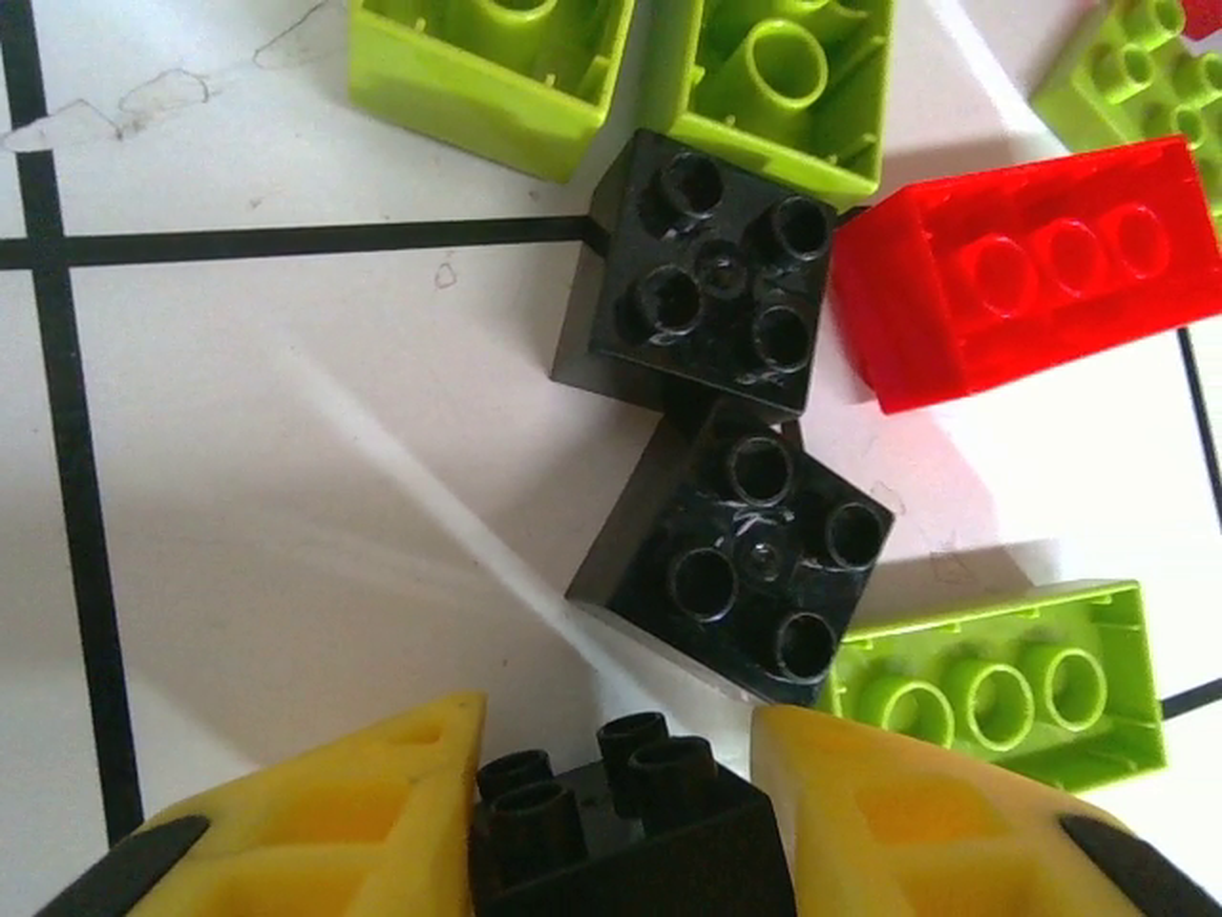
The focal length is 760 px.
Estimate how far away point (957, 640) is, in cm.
12.0
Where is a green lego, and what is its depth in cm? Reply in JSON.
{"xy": [506, 81], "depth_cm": 9.0}
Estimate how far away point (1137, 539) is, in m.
0.146
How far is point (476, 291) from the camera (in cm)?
10.9
